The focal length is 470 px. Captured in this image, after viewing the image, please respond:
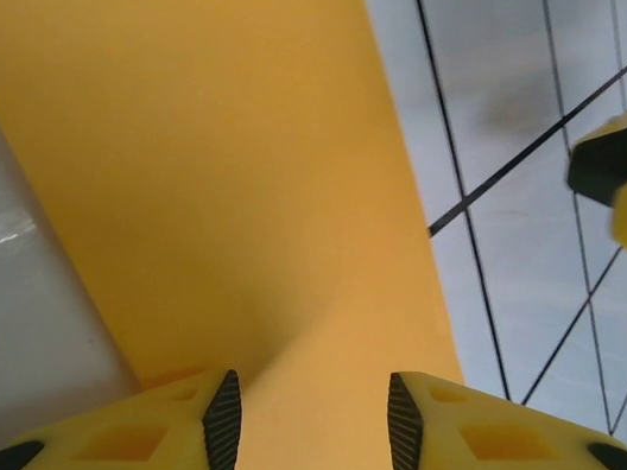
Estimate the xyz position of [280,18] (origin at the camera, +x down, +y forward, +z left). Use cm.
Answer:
(-5.2, 11.0, 0.8)

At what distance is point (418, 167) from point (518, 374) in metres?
0.112

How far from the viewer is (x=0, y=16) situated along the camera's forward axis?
0.238 ft

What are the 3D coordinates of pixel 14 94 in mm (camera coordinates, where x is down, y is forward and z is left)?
(-23, 74, 49)

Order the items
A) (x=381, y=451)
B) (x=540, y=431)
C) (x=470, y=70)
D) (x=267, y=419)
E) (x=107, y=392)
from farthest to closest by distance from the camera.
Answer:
(x=470, y=70) > (x=381, y=451) > (x=267, y=419) > (x=107, y=392) > (x=540, y=431)

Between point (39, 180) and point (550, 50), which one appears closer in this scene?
point (39, 180)

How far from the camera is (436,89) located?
6.08 inches

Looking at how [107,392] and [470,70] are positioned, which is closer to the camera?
[107,392]

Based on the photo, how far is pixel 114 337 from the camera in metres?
0.087

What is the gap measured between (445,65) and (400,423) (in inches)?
4.71

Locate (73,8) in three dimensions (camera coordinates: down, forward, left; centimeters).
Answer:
(-3.9, 7.9, 4.2)

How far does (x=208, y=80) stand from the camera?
9.8 centimetres

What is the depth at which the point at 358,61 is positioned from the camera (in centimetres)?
12.8

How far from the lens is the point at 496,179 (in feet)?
0.605

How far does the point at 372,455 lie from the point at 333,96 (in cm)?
10.3

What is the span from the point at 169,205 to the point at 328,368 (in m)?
0.062

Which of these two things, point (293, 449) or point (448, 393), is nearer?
point (448, 393)

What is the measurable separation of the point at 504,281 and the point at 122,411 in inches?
6.31

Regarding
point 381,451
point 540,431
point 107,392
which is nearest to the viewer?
point 540,431

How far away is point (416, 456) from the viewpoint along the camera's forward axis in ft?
0.244

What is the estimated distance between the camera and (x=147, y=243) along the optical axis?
0.091 m

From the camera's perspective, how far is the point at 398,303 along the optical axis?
0.145 m

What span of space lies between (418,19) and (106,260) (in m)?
0.119
